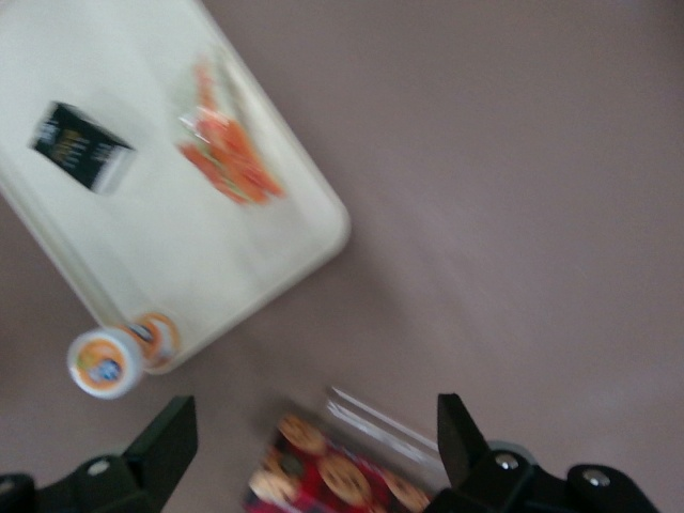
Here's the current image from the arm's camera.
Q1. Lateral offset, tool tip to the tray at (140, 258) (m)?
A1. Roughly 0.197 meters to the left for the tray at (140, 258).

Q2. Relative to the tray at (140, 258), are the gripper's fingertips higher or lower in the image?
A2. In the image, the gripper's fingertips appear lower than the tray at (140, 258).

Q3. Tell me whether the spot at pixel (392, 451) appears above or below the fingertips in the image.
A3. The spot at pixel (392, 451) appears below the fingertips in the image.

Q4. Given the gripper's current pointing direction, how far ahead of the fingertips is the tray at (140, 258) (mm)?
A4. 256 millimeters ahead.

